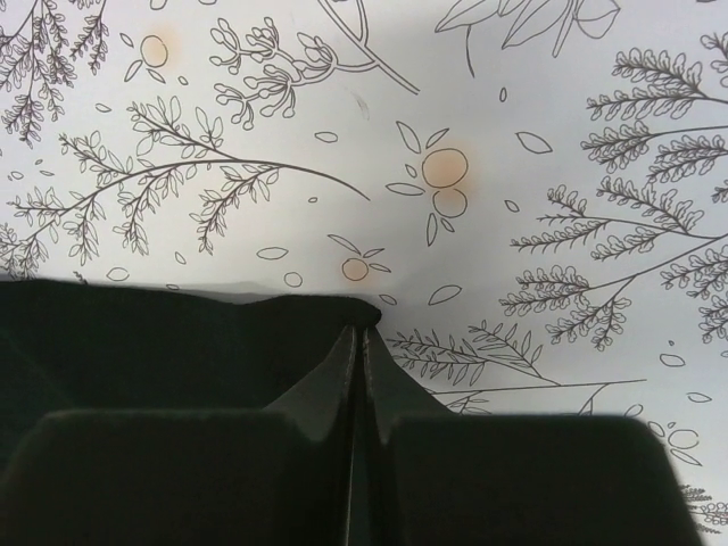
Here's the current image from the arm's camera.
In this photo, of pixel (315, 381) and pixel (588, 174), the more distant one is pixel (588, 174).
Pixel (141, 322) sits 7 inches from the camera.
Of the two, pixel (698, 22) and pixel (307, 175), the farther is pixel (307, 175).
By my estimate, pixel (455, 300) is 6 inches from the camera.
Straight-line distance, pixel (588, 174) to pixel (638, 69): 1 inch.
From the viewpoint of this photo, pixel (638, 69) is 4 inches away.
